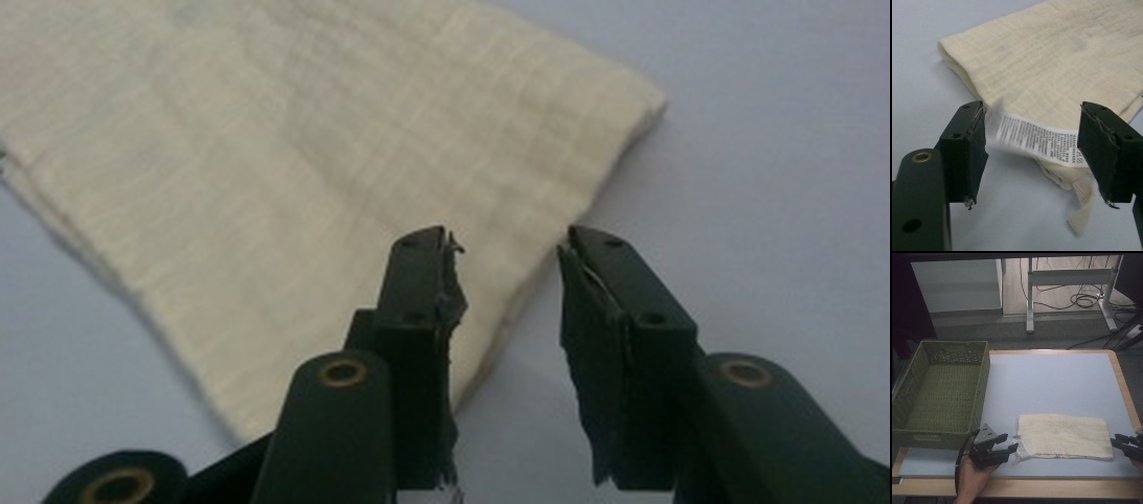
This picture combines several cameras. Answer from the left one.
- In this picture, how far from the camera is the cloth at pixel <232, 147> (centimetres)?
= 18.4
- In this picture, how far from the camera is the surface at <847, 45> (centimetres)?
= 17.8
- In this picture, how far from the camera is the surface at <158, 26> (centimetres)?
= 22.0
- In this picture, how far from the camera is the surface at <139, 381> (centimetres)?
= 14.6
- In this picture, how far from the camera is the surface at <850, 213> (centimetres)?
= 14.7
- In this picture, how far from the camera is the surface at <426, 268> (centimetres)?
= 9.1
